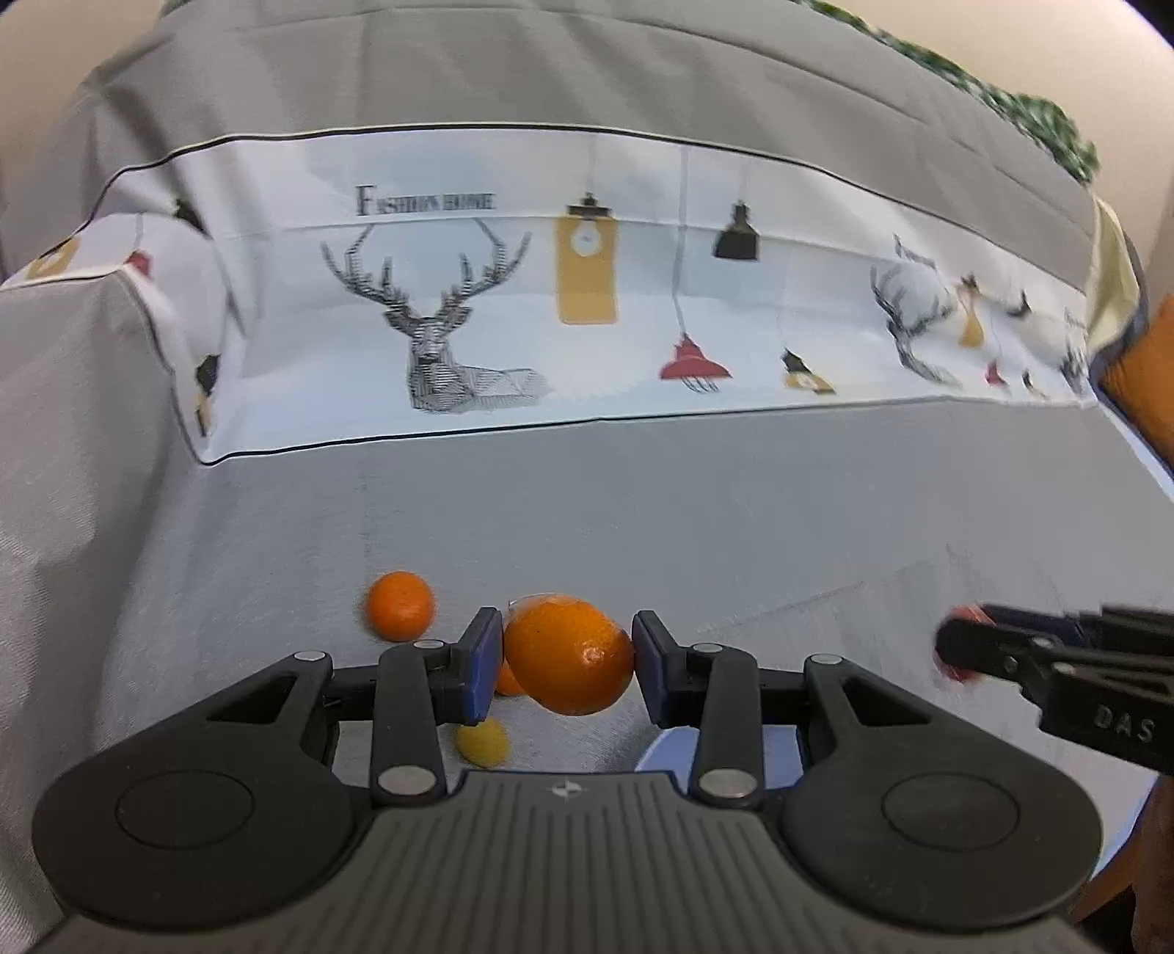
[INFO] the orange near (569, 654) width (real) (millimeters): 35
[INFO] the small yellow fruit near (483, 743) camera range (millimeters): 243
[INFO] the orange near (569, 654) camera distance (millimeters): 128
